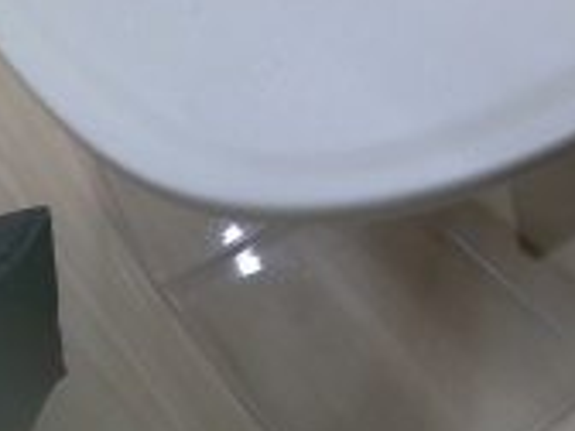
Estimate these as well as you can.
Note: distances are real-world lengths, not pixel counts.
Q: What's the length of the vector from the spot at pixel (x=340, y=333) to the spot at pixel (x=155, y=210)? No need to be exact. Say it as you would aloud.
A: Three inches
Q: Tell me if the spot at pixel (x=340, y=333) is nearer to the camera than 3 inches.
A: No
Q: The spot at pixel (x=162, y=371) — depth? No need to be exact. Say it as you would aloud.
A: Seven inches
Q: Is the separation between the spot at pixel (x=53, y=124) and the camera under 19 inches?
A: Yes
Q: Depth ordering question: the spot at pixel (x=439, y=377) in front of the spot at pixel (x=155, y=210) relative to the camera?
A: Yes
